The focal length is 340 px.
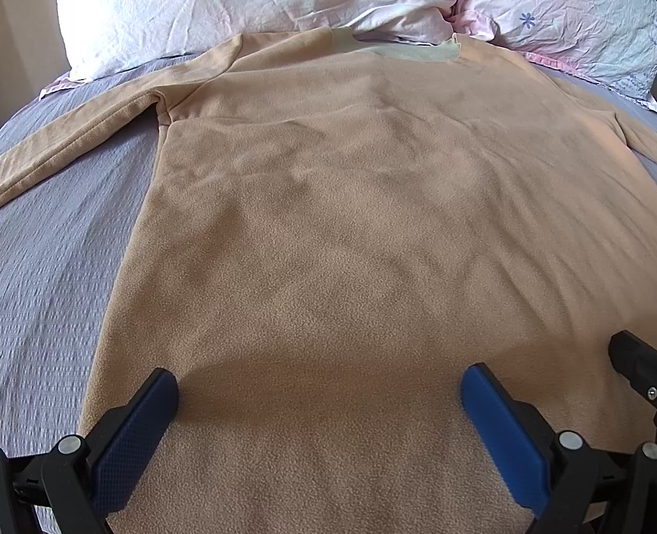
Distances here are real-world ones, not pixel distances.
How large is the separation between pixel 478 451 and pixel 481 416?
0.052 feet

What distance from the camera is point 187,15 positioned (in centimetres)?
28.6

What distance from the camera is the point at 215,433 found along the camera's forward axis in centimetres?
9.8

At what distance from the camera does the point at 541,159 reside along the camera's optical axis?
0.195 metres

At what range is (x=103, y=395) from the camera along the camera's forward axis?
0.099 metres

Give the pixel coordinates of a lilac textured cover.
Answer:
[17, 274]

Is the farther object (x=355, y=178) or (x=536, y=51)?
(x=536, y=51)

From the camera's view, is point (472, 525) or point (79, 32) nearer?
point (472, 525)

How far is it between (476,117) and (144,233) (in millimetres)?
236

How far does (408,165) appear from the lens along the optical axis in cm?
18.1

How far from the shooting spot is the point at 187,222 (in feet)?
0.495

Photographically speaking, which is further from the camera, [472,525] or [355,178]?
[355,178]

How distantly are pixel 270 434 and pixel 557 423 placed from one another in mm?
106

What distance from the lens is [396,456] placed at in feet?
0.312

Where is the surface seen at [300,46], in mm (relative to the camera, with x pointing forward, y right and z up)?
(299, -28, 228)

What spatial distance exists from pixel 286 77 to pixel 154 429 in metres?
0.265

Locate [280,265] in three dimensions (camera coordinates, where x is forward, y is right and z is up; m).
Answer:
(0.138, -0.019, 0.000)

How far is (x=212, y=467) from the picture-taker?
0.091m
